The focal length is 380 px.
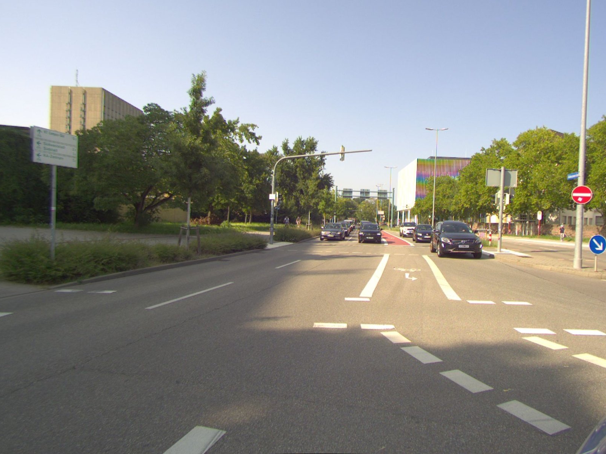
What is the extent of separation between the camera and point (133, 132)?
22.6 metres

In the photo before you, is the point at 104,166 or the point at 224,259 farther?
the point at 104,166

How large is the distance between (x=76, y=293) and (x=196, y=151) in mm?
6984

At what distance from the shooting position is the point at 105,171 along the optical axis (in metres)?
20.4

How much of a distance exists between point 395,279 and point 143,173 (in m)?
16.4

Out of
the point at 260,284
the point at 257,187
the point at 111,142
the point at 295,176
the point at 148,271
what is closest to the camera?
the point at 260,284

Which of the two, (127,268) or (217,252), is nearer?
(127,268)

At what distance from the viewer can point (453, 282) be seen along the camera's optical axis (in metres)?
9.54

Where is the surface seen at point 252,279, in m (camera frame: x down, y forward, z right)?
(1.29, 9.77, -1.29)

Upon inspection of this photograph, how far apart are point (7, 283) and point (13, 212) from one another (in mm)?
21169

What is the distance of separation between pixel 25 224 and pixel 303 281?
23.3 metres

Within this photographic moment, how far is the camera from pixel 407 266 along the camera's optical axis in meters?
13.1

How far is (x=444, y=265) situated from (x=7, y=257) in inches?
493

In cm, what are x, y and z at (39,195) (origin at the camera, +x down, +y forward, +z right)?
(-209, 2649, -1793)

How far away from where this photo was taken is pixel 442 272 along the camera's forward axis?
1152 cm

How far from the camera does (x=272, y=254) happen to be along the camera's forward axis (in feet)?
55.1

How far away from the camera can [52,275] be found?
8.72 m

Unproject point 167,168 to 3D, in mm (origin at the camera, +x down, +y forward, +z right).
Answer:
(-1965, 13445, -4734)

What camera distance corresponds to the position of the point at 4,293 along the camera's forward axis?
753 centimetres

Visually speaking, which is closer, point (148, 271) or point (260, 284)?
point (260, 284)

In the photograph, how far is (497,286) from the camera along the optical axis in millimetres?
8819

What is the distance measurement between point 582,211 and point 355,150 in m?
78.0

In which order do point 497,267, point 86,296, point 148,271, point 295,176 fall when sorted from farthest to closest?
point 295,176, point 497,267, point 148,271, point 86,296
